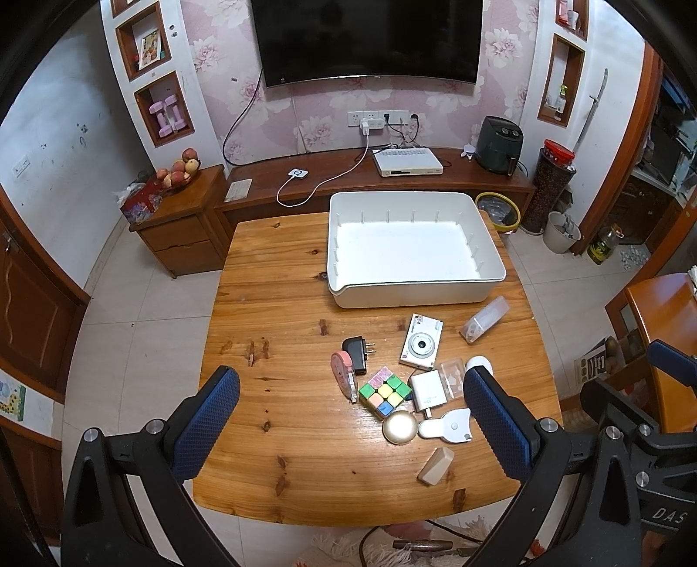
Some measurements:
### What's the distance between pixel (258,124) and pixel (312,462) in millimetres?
1460 millimeters

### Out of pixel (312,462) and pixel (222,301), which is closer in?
pixel (312,462)

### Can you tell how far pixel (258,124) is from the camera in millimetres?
1156 millimeters

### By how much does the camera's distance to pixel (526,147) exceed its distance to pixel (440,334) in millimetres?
780 millimeters

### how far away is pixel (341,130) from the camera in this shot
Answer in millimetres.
1246 millimeters

